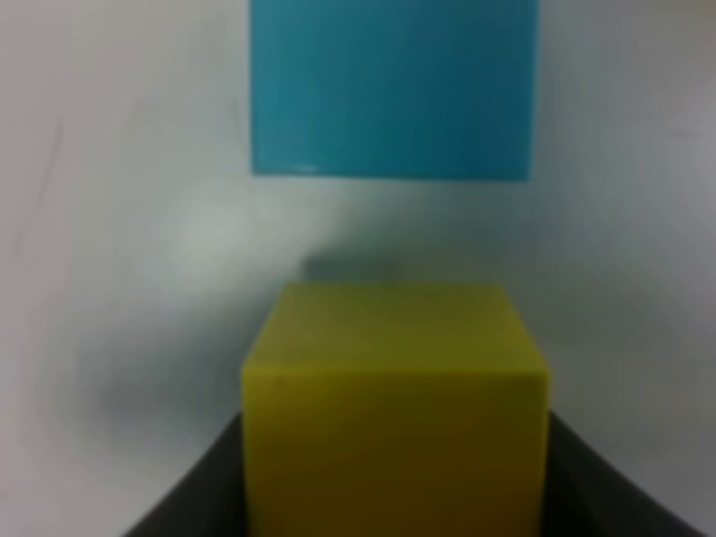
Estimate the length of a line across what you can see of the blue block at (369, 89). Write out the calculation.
Actual span ≈ 3.8 cm
Opposite edges: (252, 89), (533, 89)
Span in pixels = 533 − 252 = 281 px
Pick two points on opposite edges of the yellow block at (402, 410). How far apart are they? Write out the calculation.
Actual span ≈ 4.3 cm
Opposite edges: (244, 410), (547, 410)
Span in pixels = 547 − 244 = 303 px
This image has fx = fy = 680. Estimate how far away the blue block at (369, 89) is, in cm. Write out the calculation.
Distance = focal length × actual span / span in pixels = 680 × 3.8 / 281 = 9.2 cm
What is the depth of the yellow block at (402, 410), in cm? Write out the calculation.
Distance = focal length × actual span / span in pixels = 680 × 4.3 / 303 = 9.7 cm
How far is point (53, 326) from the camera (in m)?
0.146
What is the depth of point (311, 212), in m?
0.140
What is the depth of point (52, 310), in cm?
14.5
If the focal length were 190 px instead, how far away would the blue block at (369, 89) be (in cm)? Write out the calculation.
Distance = focal length × actual span / span in pixels = 190 × 3.8 / 281 = 2.6 cm
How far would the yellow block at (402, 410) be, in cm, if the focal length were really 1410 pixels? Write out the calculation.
Distance = focal length × actual span / span in pixels = 1410 × 4.3 / 303 = 20.0 cm
